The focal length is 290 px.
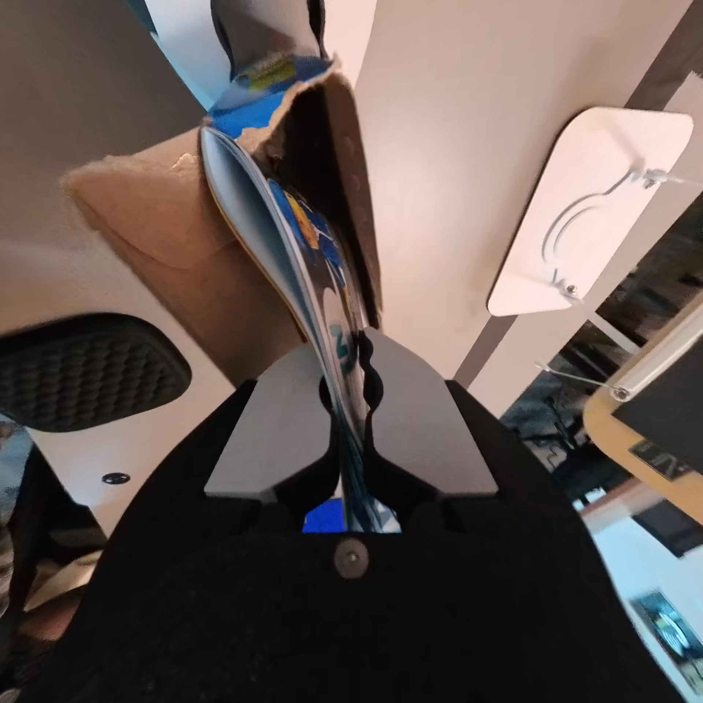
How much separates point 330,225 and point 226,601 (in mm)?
127

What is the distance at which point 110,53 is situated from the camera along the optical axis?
18.0 centimetres

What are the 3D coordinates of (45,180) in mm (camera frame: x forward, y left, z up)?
(210, 218, 122)

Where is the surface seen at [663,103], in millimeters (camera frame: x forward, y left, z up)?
(283, -300, 239)

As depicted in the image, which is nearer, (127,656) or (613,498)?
(127,656)

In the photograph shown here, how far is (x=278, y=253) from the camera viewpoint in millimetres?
90

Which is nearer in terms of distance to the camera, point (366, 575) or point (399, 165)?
point (366, 575)

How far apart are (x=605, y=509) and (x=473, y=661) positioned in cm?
206.6

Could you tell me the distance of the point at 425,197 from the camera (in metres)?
0.287

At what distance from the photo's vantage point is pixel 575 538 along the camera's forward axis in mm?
56

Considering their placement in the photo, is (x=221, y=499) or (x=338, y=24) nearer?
(x=221, y=499)

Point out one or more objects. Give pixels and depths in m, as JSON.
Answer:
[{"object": "box", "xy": [182, 228], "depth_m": 0.091}]

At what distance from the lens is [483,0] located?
0.206 meters

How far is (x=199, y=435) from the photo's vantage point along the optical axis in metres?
0.076

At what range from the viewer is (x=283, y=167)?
0.123m

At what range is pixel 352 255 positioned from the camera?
0.468 feet

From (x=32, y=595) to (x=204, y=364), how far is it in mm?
820

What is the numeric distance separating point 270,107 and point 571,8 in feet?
0.962
